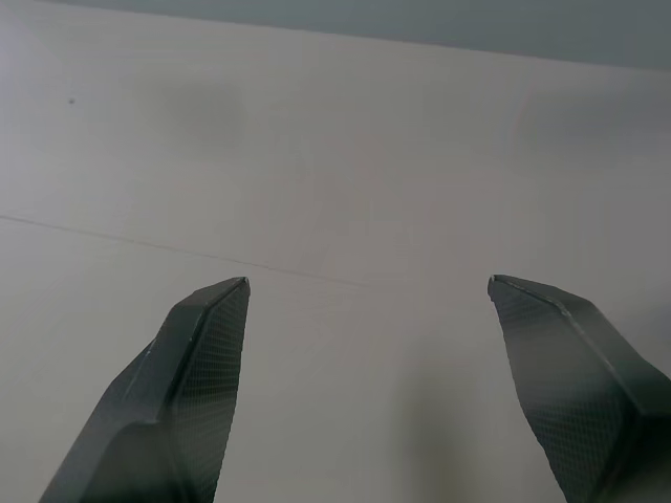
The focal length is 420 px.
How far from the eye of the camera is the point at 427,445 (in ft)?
0.492

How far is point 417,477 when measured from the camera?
5.60 inches

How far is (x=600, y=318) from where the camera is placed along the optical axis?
70 mm

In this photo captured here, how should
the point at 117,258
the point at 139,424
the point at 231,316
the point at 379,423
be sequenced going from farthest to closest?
1. the point at 117,258
2. the point at 379,423
3. the point at 231,316
4. the point at 139,424

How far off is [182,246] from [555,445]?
20.9 centimetres

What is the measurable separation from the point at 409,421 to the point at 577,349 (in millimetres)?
102

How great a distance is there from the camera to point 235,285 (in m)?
0.088

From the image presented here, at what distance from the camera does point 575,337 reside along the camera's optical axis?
0.067 m

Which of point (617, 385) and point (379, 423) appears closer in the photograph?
point (617, 385)

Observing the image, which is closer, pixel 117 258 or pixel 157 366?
pixel 157 366

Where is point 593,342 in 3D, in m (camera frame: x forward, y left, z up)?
(0.065, -0.041, -0.014)

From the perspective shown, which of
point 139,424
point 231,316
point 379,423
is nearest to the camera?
point 139,424

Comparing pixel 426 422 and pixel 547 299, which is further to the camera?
pixel 426 422

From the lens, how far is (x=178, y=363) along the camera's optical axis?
0.063 m

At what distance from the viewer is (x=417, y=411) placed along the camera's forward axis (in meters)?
0.159

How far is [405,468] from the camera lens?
0.474ft

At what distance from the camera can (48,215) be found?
10.01 inches

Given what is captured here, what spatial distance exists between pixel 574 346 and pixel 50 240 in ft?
0.871

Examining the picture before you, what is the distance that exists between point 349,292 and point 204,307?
13.8 centimetres

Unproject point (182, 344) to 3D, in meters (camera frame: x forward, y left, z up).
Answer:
(0.066, 0.024, -0.015)

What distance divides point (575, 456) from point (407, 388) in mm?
100

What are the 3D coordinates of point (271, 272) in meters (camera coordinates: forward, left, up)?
(0.220, 0.031, -0.011)
